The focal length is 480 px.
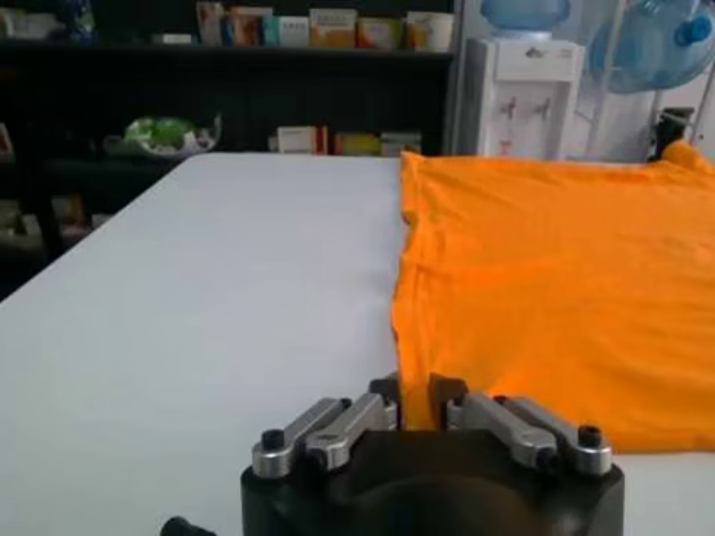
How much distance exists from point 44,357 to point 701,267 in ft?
1.425

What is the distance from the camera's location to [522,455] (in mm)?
151

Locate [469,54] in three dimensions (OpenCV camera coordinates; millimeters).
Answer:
(361, -683, 1511)

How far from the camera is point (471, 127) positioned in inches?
60.07

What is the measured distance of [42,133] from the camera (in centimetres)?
176.0

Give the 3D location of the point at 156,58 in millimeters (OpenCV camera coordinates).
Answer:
(-704, -735, 1736)

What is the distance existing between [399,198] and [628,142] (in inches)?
67.81

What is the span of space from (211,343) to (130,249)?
151 millimetres

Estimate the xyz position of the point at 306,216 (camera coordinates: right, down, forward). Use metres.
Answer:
(-0.045, -0.046, 0.433)

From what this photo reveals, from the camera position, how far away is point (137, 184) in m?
1.968

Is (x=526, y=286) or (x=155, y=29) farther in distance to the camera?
(x=155, y=29)

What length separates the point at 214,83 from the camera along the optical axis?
1763 mm

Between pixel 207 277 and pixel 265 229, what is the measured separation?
0.086 metres

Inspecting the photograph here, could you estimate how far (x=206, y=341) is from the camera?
0.278 metres

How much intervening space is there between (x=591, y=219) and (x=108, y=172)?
161.8 cm

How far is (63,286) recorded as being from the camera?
33.3 cm

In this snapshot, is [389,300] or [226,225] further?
[226,225]

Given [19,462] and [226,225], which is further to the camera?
[226,225]

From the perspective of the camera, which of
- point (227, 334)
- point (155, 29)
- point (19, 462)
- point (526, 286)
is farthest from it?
point (155, 29)

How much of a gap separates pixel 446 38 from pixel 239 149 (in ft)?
2.852

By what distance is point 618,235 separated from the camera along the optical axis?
39.0 cm

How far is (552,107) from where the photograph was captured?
4.690 ft

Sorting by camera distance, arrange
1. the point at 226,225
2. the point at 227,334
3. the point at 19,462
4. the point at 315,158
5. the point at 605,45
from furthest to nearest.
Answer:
the point at 605,45
the point at 315,158
the point at 226,225
the point at 227,334
the point at 19,462
